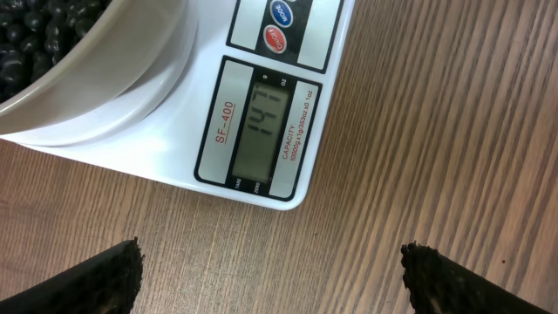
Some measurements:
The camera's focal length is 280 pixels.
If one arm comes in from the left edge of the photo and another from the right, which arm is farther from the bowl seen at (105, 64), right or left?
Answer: right
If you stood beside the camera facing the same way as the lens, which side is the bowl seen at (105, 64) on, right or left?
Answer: left
